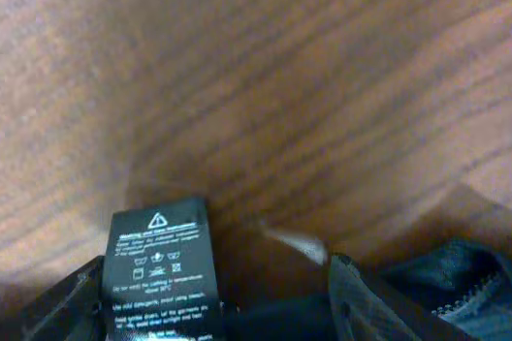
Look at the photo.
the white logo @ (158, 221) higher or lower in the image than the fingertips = Higher
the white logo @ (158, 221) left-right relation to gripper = Left
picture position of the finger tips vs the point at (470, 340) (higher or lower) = Higher
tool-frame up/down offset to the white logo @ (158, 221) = 2 cm up
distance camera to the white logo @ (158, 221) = 9 cm
